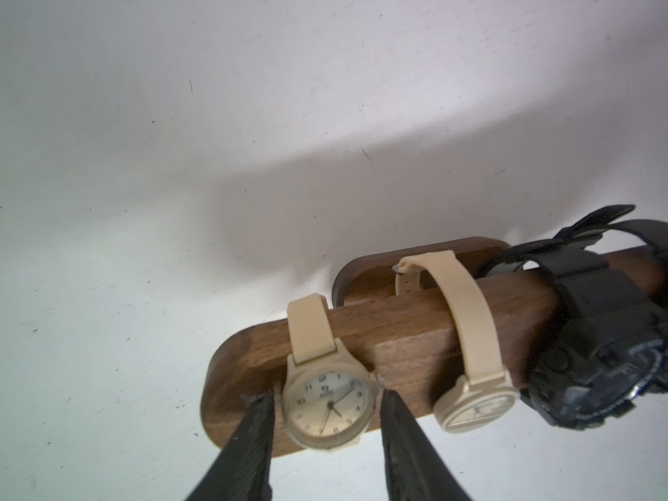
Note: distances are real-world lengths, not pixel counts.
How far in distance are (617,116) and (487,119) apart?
104 millimetres

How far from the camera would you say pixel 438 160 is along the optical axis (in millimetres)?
181

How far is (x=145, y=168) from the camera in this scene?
0.500 feet

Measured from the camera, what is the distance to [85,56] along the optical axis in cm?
13.9

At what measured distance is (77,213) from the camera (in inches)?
5.90

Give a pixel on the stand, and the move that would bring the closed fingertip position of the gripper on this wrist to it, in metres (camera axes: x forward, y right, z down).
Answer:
(406, 342), offset (0.003, 0.027, -0.019)

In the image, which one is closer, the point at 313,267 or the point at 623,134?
the point at 313,267

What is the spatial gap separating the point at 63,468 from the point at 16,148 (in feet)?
0.580

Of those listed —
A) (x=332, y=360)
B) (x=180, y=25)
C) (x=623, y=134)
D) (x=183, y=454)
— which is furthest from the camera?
(x=623, y=134)

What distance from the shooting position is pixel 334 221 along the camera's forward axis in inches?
6.94

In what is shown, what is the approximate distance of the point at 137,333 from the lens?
165mm

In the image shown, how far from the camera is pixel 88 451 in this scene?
0.564 feet

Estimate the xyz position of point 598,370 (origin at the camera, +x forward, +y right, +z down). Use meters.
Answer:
(0.099, 0.091, 0.039)

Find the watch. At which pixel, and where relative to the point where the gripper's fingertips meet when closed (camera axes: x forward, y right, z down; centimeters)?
(331, 405), offset (-0.4, 0.0, -0.2)

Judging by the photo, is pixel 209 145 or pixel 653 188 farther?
pixel 653 188

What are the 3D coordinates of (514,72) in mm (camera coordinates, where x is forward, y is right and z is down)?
(182, 116, -108)

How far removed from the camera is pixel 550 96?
0.189 metres

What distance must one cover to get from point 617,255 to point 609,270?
21 mm

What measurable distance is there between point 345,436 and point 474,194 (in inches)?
6.39
